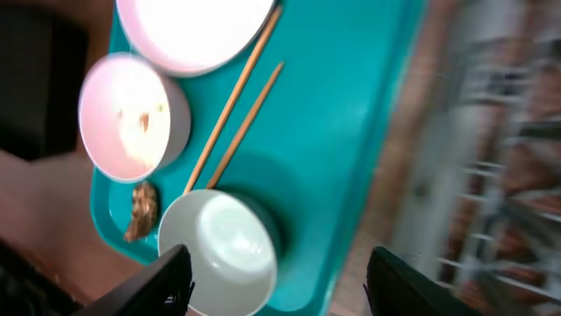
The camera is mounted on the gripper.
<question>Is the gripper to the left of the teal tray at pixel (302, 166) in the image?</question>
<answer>Yes</answer>
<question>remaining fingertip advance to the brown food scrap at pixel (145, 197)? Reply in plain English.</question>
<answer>Measured along the approach axis, the fingertips are short of the brown food scrap at pixel (145, 197) by 20.0 centimetres.</answer>
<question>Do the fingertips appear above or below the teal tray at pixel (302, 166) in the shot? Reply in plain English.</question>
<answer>In the shot, the fingertips are below the teal tray at pixel (302, 166).</answer>
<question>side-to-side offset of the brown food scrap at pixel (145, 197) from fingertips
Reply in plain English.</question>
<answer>The horizontal offset in the image from the tool tip to the brown food scrap at pixel (145, 197) is 15.2 centimetres left.</answer>
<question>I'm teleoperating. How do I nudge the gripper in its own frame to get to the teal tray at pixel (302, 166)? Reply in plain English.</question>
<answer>Using the gripper's own axes, the move from the fingertips to the teal tray at pixel (302, 166) is 2.2 centimetres right, 4.7 centimetres down and 16.7 centimetres forward.</answer>
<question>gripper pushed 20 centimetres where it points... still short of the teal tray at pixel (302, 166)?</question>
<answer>No</answer>
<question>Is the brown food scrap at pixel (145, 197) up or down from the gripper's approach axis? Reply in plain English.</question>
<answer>To aim directly at the brown food scrap at pixel (145, 197), the end effector must shift, in its own frame, down.</answer>
